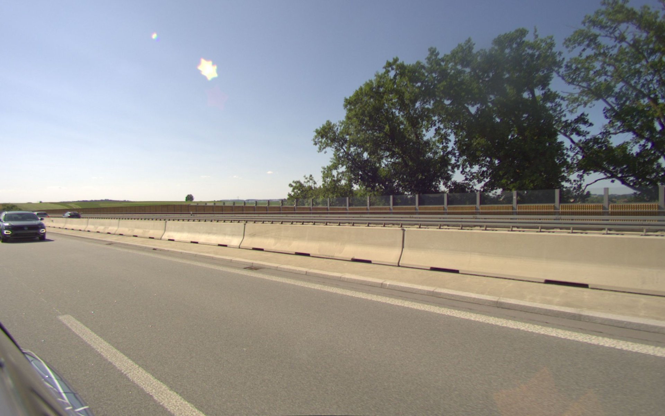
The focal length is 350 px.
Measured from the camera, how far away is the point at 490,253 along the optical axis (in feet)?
21.0

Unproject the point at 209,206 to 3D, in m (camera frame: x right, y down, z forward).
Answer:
(-14.07, 0.00, 41.21)

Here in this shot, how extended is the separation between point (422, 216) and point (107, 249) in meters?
17.4

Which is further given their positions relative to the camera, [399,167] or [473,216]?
[399,167]

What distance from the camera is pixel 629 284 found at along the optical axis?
16.4 feet

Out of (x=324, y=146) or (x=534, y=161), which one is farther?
(x=324, y=146)

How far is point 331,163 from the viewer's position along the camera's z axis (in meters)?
34.3

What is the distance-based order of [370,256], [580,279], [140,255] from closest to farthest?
[580,279], [370,256], [140,255]

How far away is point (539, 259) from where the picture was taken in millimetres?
5870

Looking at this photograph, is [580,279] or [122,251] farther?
[122,251]

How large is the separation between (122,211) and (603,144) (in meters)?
66.2

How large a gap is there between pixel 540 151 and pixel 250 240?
68.1 ft

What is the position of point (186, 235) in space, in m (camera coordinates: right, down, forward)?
(-5.72, 1.15, 14.07)

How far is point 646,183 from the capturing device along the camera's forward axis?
82.7 feet

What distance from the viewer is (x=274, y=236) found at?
34.3 ft

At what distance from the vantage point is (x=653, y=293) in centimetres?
480

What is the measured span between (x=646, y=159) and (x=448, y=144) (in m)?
15.5

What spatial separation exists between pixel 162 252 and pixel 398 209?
52.7 feet

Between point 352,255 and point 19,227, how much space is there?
22.5m

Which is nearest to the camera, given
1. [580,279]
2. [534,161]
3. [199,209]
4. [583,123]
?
[580,279]

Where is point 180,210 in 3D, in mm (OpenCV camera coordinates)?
(-19504, 469, 45906)

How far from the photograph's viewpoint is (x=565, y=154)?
23301 mm

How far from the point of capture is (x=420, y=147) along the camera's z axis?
93.9ft
